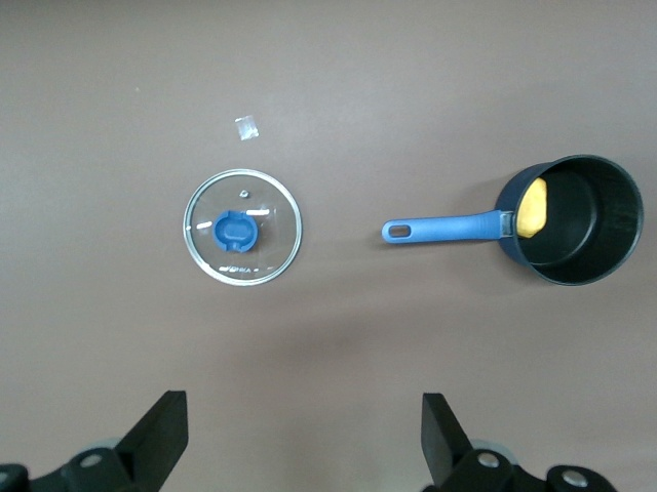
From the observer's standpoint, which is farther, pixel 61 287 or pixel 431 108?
pixel 61 287

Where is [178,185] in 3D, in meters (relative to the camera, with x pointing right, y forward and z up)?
(-0.222, 0.573, 0.095)

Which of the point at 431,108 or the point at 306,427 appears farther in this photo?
the point at 306,427

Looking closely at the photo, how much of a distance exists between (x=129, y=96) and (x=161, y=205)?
15.5 centimetres

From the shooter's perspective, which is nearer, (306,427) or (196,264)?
(196,264)

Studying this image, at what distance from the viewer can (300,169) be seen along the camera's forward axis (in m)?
0.572

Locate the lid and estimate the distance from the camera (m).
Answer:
(243, 227), 0.548 m

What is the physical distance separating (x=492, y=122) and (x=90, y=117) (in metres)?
0.567

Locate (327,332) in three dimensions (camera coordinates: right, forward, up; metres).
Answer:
(-0.006, 0.612, -0.126)

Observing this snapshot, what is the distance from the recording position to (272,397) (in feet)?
2.057

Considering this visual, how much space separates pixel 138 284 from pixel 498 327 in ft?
1.816

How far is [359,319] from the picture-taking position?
0.610m

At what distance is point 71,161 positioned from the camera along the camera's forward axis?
0.564 m

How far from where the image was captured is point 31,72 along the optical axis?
0.543 m

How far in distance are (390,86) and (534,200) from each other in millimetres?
253

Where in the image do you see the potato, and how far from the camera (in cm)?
(532, 207), 54.5 cm

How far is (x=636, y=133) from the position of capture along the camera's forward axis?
56.7 centimetres

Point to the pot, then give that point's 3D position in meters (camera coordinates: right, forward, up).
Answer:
[572, 217], at (0.348, 0.571, 0.047)

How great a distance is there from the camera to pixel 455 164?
0.572 m

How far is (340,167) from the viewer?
1.877 feet
